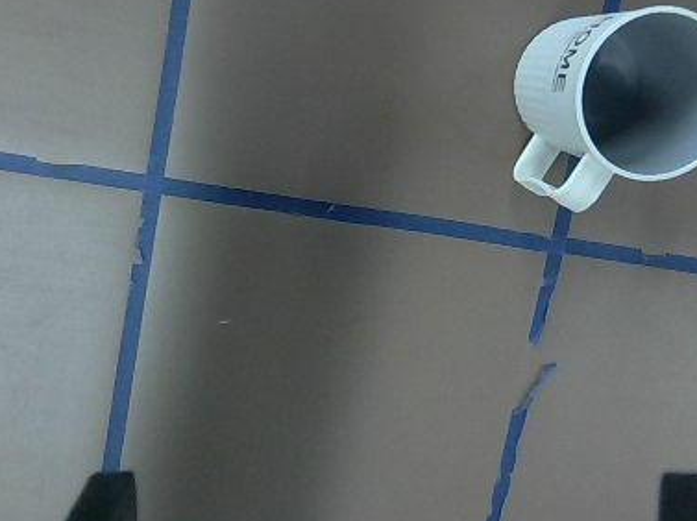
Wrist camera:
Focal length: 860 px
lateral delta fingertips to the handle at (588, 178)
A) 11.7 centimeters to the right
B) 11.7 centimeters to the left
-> A
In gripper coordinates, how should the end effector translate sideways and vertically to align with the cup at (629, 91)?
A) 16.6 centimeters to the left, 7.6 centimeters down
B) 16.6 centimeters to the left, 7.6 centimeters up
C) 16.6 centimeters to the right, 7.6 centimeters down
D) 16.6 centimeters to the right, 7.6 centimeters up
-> D
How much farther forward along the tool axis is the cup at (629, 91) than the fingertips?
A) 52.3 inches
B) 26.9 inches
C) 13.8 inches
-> C
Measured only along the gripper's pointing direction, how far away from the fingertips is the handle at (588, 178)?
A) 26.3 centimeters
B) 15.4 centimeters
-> A
